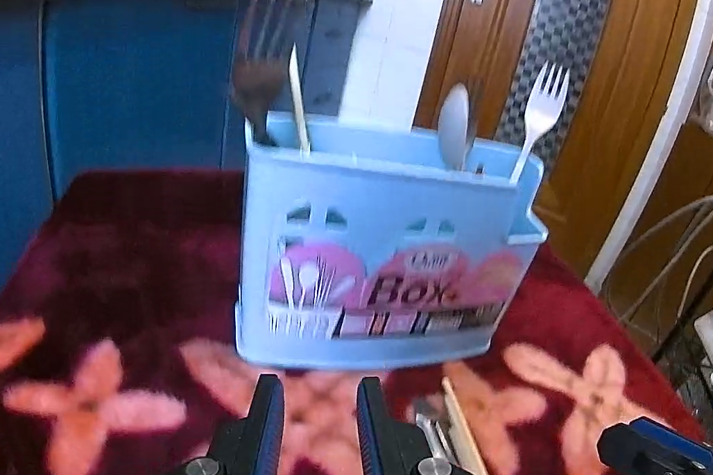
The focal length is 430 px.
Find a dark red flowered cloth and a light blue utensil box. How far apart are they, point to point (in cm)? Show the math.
Dark red flowered cloth: at (105, 346), depth ≈ 24.5 cm
Light blue utensil box: at (382, 262), depth ≈ 22.4 cm
Offset across the image ≈ 17.9 cm
Depth offset = 24.5 - 22.4 = 2.1 cm
Total distance = sqrt(offset across the image^2 + depth offset^2) = sqrt(17.9^2 + 2.1^2) = 18.0 cm
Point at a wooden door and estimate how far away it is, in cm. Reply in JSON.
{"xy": [556, 26], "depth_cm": 110.6}
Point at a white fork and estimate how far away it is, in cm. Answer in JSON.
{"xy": [539, 109], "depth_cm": 25.9}
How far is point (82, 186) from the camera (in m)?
0.41
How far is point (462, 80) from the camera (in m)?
1.35
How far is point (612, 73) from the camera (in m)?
1.10
